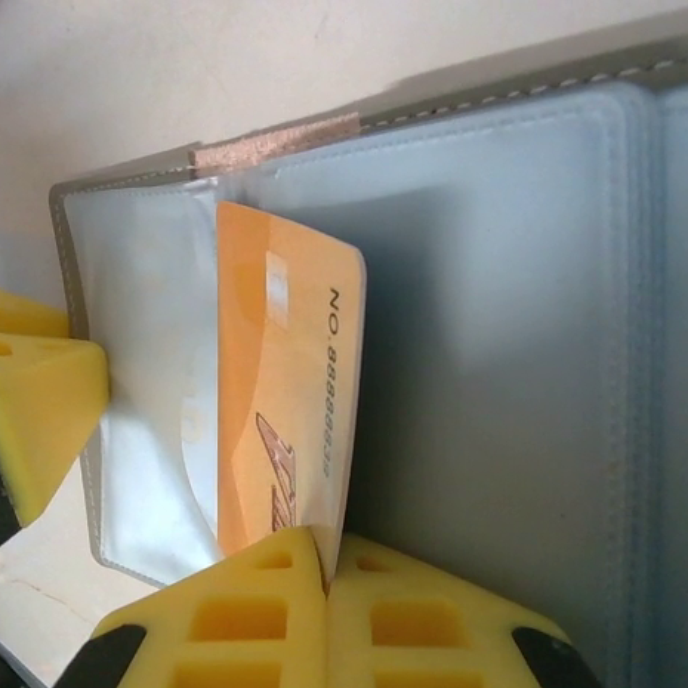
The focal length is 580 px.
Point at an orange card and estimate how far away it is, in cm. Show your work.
Position in the image: (287, 370)
Edges: (290, 221), (290, 527)
Size in pixels = 527 - 221 = 306 px
Physical size ~ 4.6 cm
Depth = focal length * physical size / size in pixels = 580 * 4.6 / 306 = 8.7 cm
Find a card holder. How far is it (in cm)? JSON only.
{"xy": [515, 295], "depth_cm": 7.5}
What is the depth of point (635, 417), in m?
0.070
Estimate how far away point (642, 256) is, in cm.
6.6
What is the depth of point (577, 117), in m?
0.067
